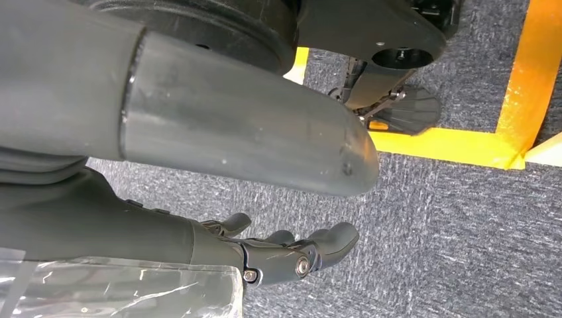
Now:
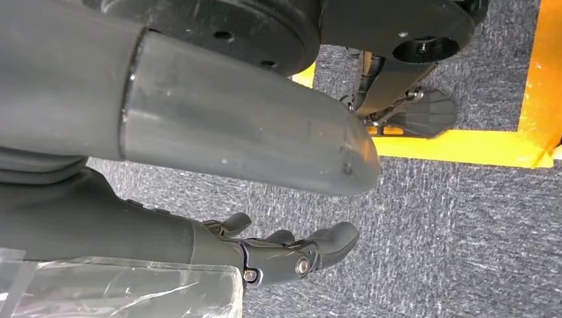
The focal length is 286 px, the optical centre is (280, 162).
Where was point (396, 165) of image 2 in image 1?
[380, 160]
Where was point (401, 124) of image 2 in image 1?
[387, 120]
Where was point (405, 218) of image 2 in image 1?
[384, 211]
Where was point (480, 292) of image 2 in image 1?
[448, 282]
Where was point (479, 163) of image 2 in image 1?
[457, 161]
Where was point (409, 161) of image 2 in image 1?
[392, 156]
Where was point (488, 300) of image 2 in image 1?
[455, 290]
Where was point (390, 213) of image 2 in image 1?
[370, 205]
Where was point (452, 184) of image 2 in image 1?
[431, 180]
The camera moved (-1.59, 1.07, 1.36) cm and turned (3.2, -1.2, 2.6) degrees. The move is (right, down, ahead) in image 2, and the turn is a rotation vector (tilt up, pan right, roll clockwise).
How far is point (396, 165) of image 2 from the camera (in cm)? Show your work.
In image 1: (380, 160)
Lens distortion: small
Corrected for the turn = (380, 160) rotated by (-3.2, 1.2, -2.6) degrees = (387, 171)
Shift in x = 387 - 396 = -9 px, too small to triangulate
Depth ≈ 58.7 cm
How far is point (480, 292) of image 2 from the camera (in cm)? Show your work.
In image 1: (448, 282)
Lens distortion: small
Corrected for the turn = (448, 282) rotated by (-3.2, 1.2, -2.6) degrees = (466, 295)
Shift in x = 466 - 480 = -14 px
Pixels from centre = 466 - 280 = 186 px
Depth = (focal length × move right - pixels from centre × move ahead) / shift = (286 × (-1.59) - 186 × 1.36) / (-14) = (-454.74 - 252.96) / (-14) = -707.7 / (-14) = 50.6 cm
